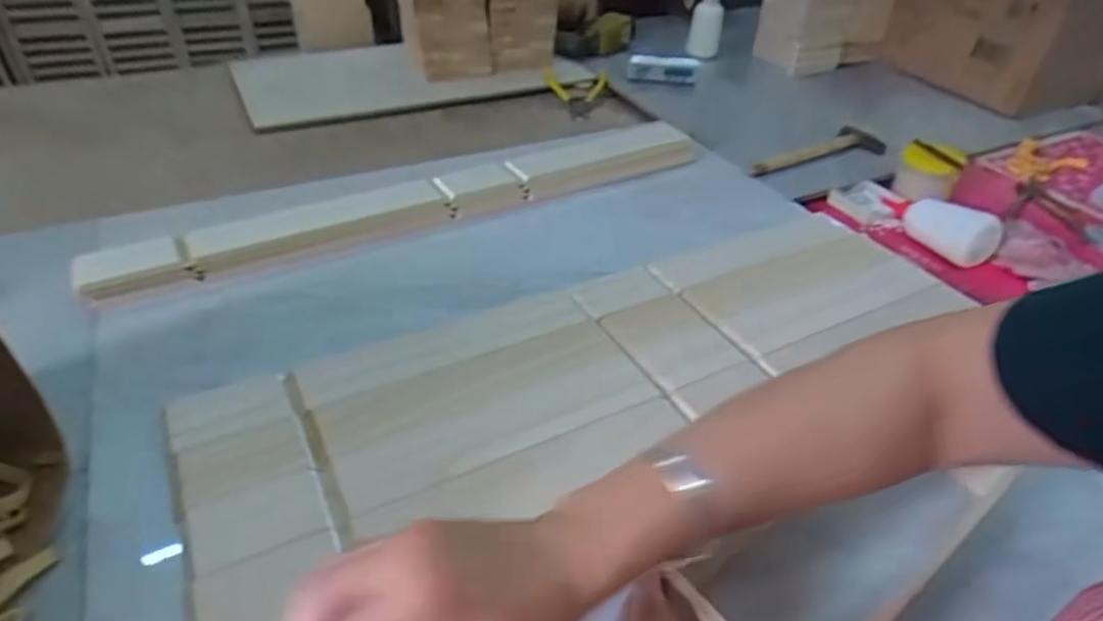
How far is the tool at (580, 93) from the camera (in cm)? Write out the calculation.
Edges: (545, 81), (608, 81)
Physical size parallel to the image plane ≈ 11.2 cm
Size in pixels = 608 - 545 = 63 px
Focal length ≈ 650 px
Depth = focal length × physical size / size in pixels = 650 × 11.2 / 63 = 115.6 cm
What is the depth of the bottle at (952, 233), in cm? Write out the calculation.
Edges: (900, 214), (1002, 240)
Physical size parallel to the image plane ≈ 13.2 cm
Size in pixels = √((1002 - 900)² + (240 - 214)²) = 105 px
Depth = focal length × physical size / size in pixels = 650 × 13.2 / 105 = 81.7 cm
